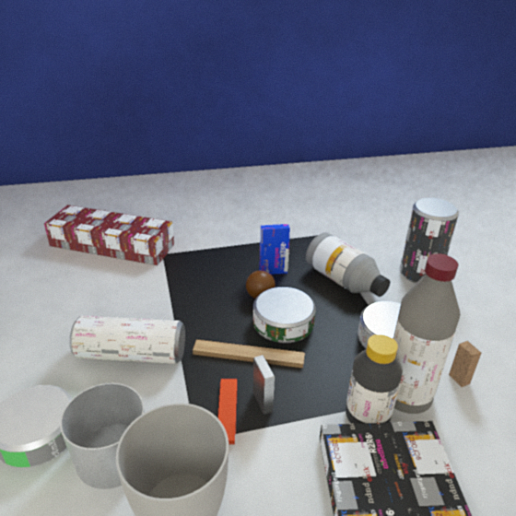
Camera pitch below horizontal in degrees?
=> 34
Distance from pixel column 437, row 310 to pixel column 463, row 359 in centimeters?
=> 13.5
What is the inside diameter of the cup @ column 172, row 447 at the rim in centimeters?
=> 9.0
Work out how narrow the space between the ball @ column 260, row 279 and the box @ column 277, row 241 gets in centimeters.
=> 3.3
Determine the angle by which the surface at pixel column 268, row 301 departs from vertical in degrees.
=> 90
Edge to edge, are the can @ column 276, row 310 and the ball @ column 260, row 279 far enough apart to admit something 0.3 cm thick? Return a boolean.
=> True
